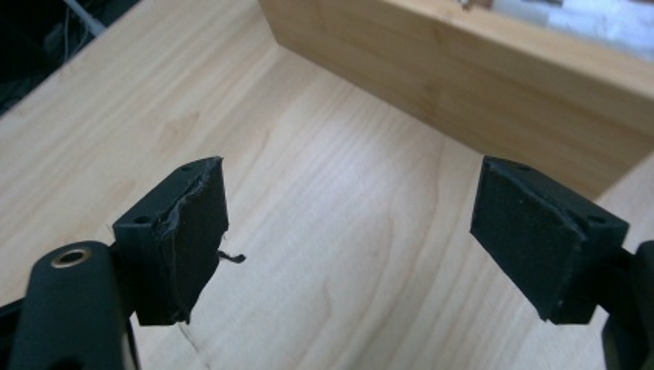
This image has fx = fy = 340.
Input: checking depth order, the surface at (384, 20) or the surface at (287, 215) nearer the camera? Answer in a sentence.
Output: I'd say the surface at (384, 20).
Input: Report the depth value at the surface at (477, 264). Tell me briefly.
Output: Estimated at 159 millimeters.
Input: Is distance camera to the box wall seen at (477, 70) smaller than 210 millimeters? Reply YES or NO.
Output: YES
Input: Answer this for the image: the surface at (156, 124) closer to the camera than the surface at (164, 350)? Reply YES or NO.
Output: NO
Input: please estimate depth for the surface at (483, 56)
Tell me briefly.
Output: 131 millimeters or so.
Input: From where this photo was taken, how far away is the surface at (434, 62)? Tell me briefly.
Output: About 154 millimeters from the camera.
